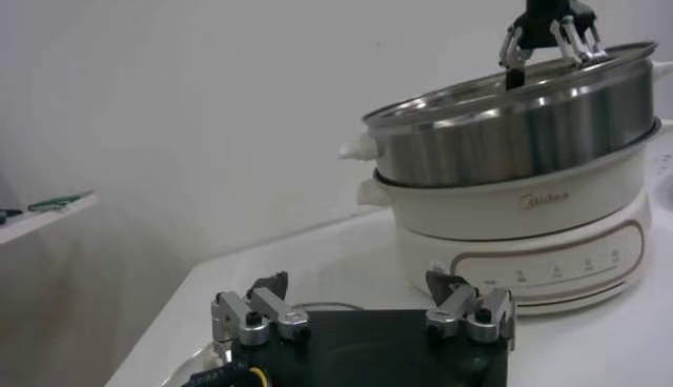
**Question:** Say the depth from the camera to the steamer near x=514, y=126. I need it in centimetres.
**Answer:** Around 27.2 centimetres

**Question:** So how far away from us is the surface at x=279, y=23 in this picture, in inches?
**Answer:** Around 25.8 inches

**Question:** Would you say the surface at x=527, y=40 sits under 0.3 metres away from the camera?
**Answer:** No

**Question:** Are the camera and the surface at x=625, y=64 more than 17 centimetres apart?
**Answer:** Yes

